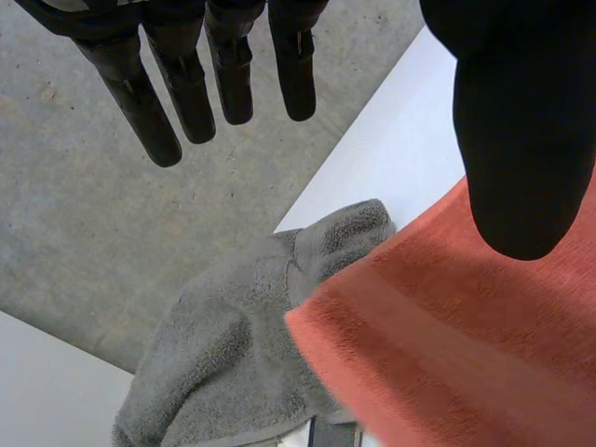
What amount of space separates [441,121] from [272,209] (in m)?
0.35

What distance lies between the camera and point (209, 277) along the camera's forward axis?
12.80 inches

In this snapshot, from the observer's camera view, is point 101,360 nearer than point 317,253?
No

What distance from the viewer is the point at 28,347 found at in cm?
54.2

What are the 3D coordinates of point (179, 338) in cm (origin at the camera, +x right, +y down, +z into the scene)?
(-10.8, 10.1, 32.9)

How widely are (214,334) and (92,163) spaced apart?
41.6 centimetres

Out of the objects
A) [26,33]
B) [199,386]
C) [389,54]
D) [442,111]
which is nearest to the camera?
[199,386]

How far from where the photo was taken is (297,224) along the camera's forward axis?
58.3 centimetres

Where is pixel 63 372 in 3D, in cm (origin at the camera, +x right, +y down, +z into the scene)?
(-35.5, 22.1, 54.6)

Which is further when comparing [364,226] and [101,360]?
[101,360]

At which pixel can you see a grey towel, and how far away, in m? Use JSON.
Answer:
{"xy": [224, 364], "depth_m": 0.305}

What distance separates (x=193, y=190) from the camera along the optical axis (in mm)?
626

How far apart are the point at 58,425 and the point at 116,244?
26.5 centimetres

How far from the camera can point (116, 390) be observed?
58.2 centimetres

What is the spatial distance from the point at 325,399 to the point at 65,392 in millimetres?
456

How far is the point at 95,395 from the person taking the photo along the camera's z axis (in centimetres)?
54.9

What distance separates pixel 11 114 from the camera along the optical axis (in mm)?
534

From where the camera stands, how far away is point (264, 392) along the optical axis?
28.5 cm
